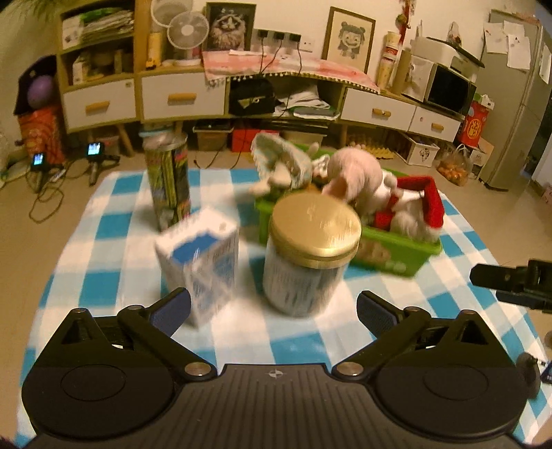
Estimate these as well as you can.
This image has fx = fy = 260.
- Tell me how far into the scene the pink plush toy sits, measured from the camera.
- Roughly 26.2 centimeters.
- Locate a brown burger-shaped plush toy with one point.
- The camera can't see the brown burger-shaped plush toy from here.
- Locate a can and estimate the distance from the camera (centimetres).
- x=169, y=187, 27.4 centimeters
